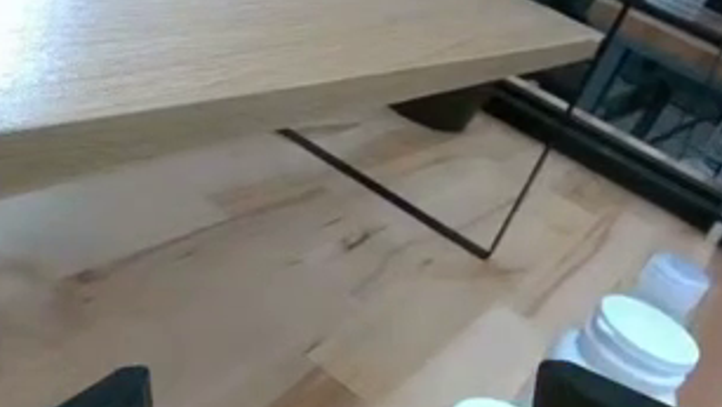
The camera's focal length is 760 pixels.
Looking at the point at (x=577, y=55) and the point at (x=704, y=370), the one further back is the point at (x=704, y=370).
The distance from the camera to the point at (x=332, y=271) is 40.9 cm.
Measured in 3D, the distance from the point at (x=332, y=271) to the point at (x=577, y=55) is 16.2 cm.
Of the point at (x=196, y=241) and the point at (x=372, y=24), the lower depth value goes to the point at (x=372, y=24).
